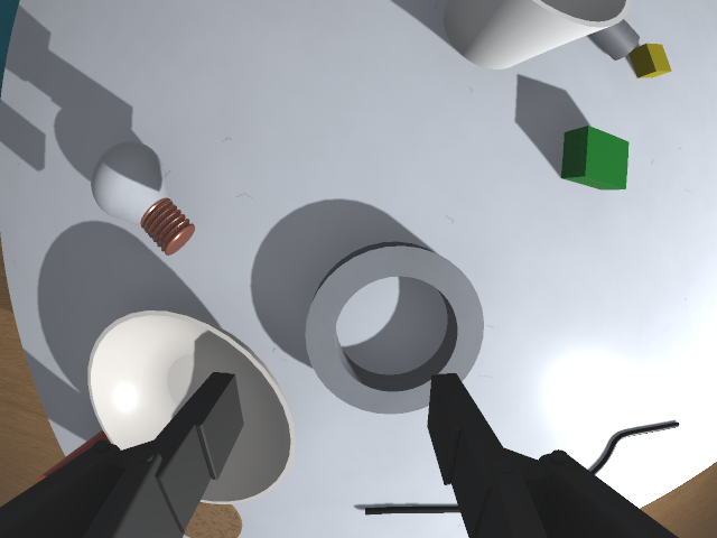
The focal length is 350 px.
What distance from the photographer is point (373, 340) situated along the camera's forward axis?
235 mm

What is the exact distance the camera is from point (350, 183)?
21.6 centimetres

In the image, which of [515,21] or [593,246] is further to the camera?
[593,246]

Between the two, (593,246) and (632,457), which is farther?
(632,457)

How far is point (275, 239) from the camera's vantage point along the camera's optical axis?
0.221 metres

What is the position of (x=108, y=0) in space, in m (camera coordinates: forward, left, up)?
(0.179, 0.209, 0.224)

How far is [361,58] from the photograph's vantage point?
0.201 m

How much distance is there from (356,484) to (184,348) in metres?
0.179

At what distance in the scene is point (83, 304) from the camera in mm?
225

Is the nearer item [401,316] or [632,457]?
[401,316]

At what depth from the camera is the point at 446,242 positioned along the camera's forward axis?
22.4 cm

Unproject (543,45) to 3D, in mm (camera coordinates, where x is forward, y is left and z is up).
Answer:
(141, -97, 117)

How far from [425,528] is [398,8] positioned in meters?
0.439

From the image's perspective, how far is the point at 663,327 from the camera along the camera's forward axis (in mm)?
244

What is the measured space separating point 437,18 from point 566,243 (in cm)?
18.5

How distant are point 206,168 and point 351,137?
0.097 metres

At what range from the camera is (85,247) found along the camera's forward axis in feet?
0.712

